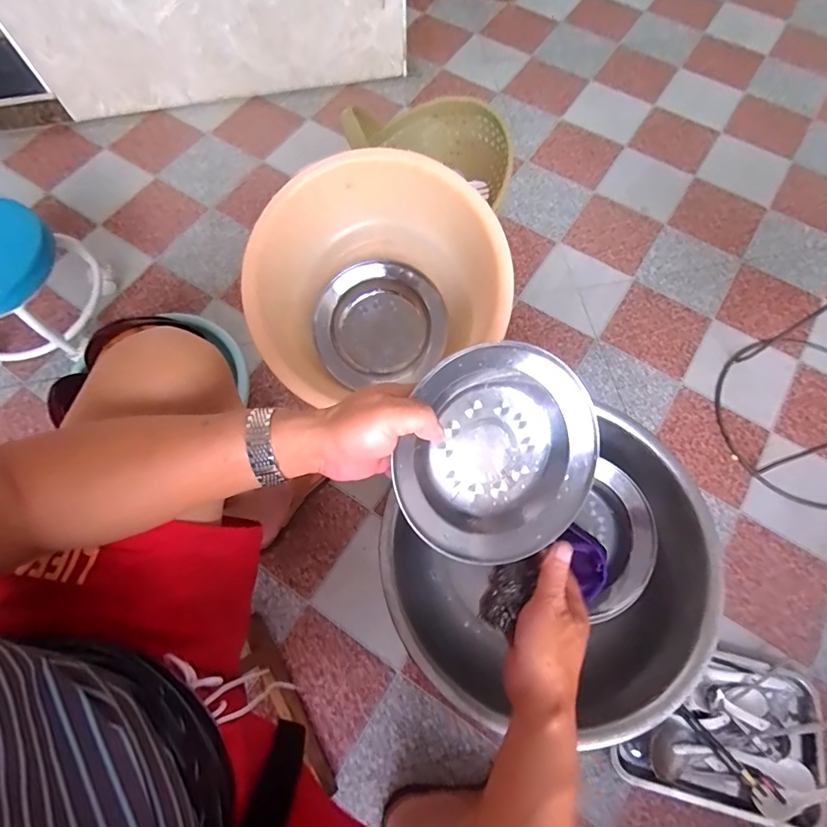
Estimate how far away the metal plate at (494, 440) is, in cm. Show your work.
Edges: (494, 343), (494, 566)
True size ≈ 20.2 cm
Apparent size = 566 - 343 = 223 px
Focal length ≈ 450 px
Depth = focal length · true size / apparent size = 450 · 20.2 / 223 = 40.8 cm
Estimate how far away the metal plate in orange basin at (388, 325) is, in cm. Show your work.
Edges: (312, 325), (447, 325)
True size ≈ 20.3 cm
Apparent size = 447 - 312 = 135 px
Depth = focal length · true size / apparent size = 450 · 20.3 / 135 = 67.7 cm
